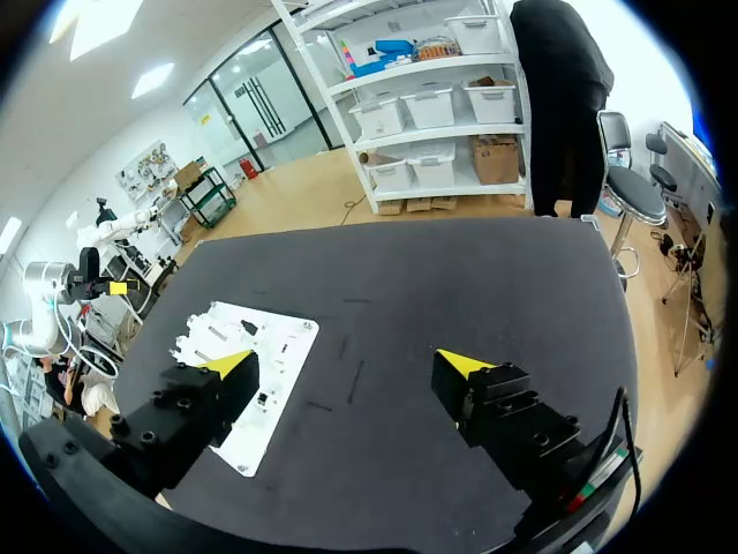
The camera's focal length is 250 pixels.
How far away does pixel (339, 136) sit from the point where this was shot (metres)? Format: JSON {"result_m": 2.81}
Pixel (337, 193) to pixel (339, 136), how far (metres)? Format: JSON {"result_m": 1.27}
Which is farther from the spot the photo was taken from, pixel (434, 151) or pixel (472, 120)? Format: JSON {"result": "pixel (434, 151)"}
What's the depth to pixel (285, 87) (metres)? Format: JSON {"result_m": 2.38}
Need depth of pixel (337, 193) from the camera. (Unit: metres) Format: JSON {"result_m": 2.09}
